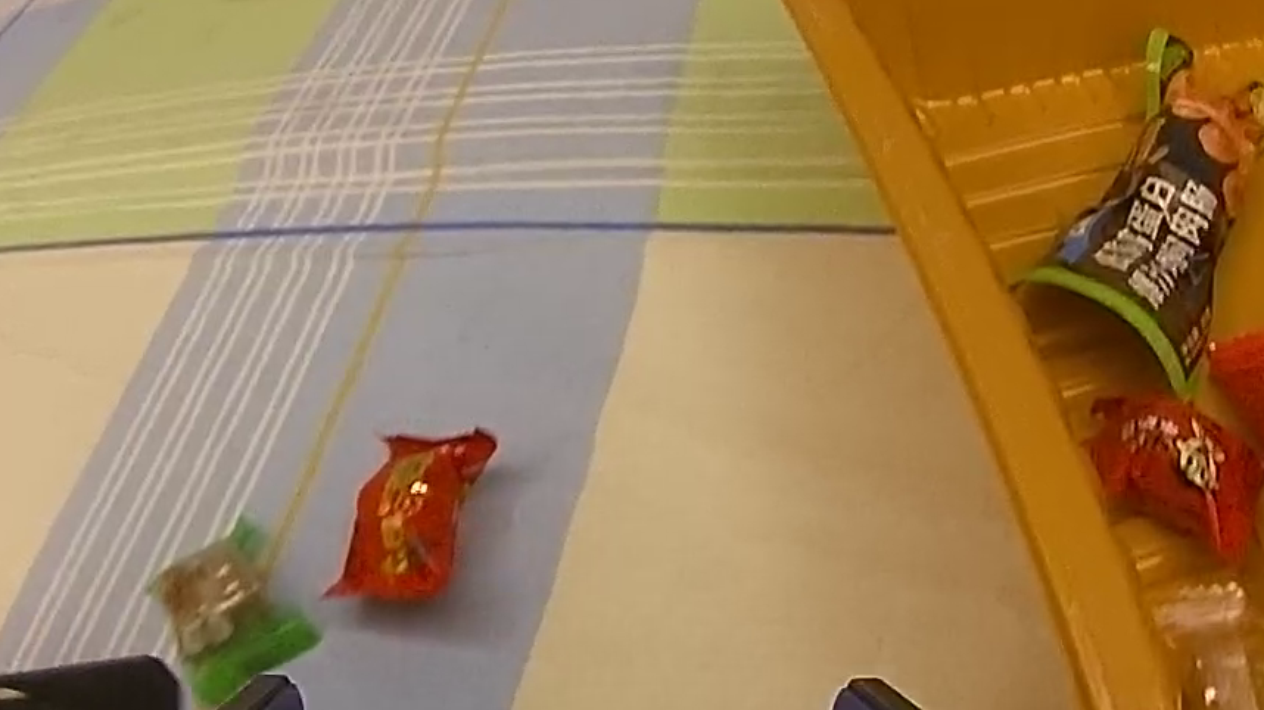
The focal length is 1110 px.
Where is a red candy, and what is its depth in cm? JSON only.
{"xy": [408, 507], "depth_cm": 22.9}
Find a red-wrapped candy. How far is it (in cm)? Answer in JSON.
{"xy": [1161, 460], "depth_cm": 18.8}
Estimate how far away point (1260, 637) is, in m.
0.168
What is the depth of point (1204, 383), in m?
0.213
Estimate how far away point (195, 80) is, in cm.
40.1
